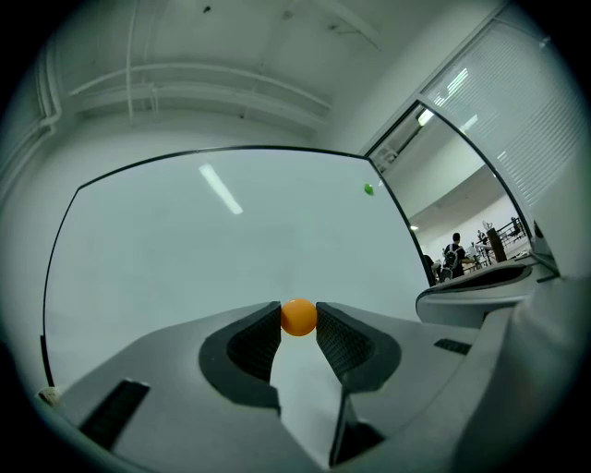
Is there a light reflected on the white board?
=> Yes, a bright streak.
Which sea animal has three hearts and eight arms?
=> An octopus has three hearts and eight arms.
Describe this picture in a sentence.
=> A gripper with dark fingertips holds a small round object in front of a large white board, with a doorway or window to another area on the right.
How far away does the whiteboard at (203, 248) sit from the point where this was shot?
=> About 20 cm.
